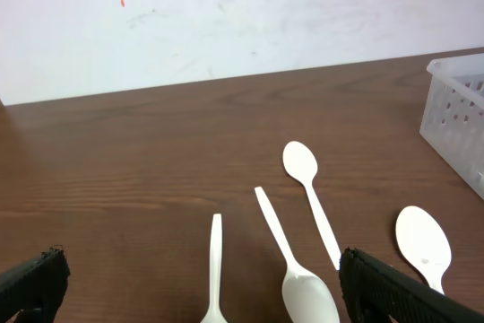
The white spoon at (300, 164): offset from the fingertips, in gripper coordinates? right 4.7 inches, down 3.3 inches, forward 9.5 inches
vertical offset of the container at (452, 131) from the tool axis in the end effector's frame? down 1.3 inches
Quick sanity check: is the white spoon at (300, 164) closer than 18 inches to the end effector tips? yep
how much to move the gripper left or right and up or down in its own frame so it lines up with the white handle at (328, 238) right 4.7 inches, down 4.4 inches
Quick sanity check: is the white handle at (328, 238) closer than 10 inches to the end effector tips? yep
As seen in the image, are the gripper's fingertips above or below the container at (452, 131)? below
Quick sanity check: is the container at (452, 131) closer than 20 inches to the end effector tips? yep
